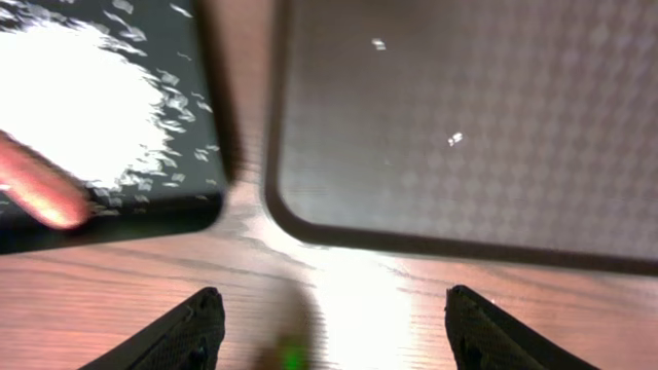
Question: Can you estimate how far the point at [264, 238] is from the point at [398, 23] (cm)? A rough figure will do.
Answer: 20

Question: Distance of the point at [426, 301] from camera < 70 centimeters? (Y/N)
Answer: Y

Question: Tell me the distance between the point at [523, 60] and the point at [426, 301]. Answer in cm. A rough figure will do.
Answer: 21

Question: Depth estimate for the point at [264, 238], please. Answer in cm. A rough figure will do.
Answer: 28

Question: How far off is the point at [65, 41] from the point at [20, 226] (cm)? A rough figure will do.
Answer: 15

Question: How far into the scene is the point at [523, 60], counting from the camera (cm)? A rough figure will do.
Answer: 25

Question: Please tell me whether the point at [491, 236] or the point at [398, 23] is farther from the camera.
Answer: point at [491, 236]

